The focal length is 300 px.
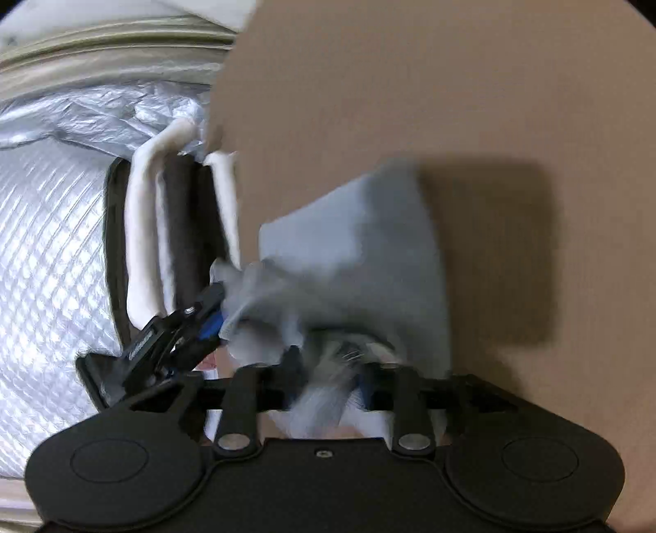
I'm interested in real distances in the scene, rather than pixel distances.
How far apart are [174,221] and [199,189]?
7.3cm

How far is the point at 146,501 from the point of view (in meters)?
0.035

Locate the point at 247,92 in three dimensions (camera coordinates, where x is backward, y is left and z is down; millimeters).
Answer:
(-423, 130, -325)

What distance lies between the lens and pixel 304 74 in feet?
0.855

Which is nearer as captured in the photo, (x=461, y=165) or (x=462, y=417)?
(x=462, y=417)

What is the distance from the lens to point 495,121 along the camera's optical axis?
0.378 feet

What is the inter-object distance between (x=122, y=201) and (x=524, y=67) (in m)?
1.157

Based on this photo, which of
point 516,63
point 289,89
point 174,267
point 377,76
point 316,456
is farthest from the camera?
point 174,267

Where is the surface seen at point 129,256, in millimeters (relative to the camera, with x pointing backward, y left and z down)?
(-400, 303, -47)

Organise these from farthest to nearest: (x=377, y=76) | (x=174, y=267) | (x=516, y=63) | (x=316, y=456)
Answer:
1. (x=174, y=267)
2. (x=377, y=76)
3. (x=516, y=63)
4. (x=316, y=456)

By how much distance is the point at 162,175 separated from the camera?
42.5cm

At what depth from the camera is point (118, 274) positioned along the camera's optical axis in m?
0.874

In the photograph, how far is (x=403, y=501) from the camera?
1.63 inches

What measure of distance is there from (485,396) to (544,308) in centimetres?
6.5

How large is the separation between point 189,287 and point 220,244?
92 millimetres

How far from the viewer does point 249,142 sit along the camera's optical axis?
16.41 inches

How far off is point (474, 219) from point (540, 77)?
84 millimetres

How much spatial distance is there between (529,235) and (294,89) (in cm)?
28.9

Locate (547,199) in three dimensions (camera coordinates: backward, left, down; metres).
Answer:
(-0.102, -0.097, -0.038)

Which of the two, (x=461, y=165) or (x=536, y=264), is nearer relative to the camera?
(x=536, y=264)

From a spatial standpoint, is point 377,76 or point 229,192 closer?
point 377,76

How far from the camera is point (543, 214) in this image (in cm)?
10.5

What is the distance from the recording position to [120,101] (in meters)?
0.756
